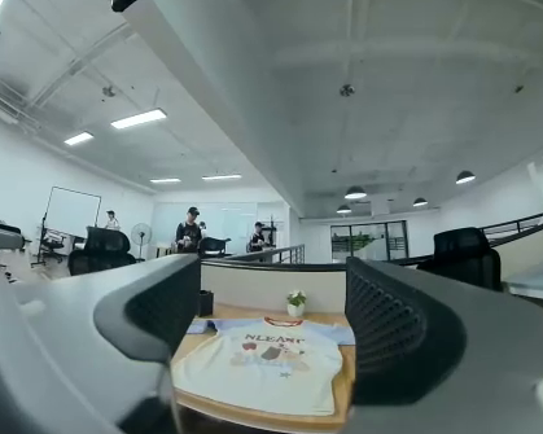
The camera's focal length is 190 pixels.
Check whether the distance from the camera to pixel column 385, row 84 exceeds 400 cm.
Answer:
No
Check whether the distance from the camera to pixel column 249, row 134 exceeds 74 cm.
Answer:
Yes
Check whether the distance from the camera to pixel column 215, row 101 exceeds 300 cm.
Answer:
No
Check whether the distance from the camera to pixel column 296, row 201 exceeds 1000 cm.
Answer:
No
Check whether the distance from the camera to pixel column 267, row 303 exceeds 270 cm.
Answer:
No
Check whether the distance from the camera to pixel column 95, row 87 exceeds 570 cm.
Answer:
No
